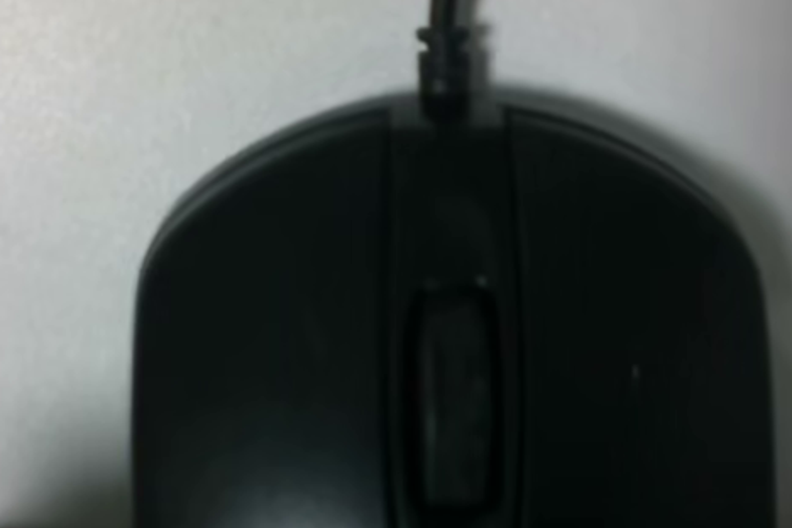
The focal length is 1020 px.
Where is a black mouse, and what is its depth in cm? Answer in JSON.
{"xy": [452, 388], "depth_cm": 9.4}
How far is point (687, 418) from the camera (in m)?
0.095
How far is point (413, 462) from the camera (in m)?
0.094
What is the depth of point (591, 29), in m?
0.105
